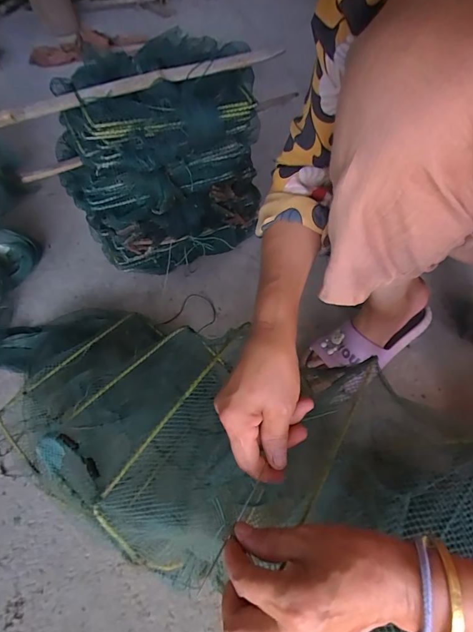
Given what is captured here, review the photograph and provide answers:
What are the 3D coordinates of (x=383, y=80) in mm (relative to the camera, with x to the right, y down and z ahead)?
(75, -119, 183)

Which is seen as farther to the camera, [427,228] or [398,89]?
[427,228]

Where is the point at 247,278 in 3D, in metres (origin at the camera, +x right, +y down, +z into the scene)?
(0.022, -0.074, 0.709)

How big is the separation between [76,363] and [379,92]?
0.524 m

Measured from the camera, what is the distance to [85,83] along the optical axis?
52.3 centimetres

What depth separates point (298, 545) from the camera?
0.240 m

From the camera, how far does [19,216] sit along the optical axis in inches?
30.17

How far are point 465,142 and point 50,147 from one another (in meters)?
1.077

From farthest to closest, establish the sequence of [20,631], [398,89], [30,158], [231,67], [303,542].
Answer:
[30,158] → [231,67] → [20,631] → [303,542] → [398,89]

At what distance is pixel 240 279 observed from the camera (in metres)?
0.712

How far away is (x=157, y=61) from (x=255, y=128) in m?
0.195

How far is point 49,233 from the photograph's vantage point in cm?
79.7

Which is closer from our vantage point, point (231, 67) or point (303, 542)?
point (303, 542)

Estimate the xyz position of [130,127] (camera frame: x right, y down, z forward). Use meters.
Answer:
(-0.150, -0.268, 0.513)

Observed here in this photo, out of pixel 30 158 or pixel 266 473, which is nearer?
pixel 266 473

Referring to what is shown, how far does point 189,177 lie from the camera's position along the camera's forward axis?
597mm

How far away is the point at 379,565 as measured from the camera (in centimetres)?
22.4

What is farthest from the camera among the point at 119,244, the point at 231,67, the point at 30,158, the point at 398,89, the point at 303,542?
the point at 30,158

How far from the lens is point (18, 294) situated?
0.703 m

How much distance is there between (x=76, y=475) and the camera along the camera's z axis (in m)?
0.443

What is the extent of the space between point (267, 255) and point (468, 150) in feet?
0.611

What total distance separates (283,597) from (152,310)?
0.534 meters

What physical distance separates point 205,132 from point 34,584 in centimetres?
65.1
